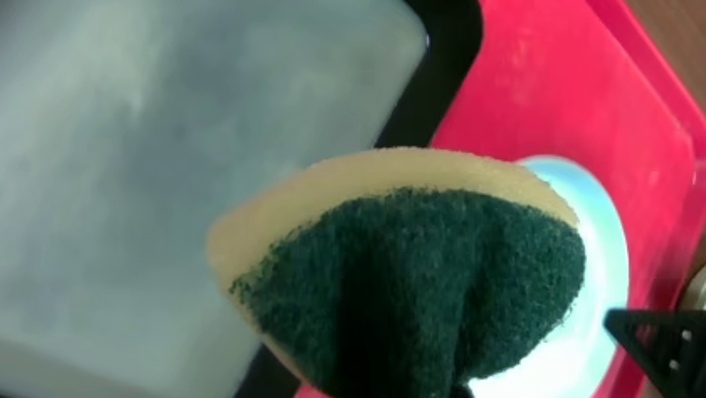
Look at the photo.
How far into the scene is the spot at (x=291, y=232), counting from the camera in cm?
7.4
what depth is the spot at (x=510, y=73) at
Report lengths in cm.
33.9
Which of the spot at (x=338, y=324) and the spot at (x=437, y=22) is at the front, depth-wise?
spot at (x=338, y=324)
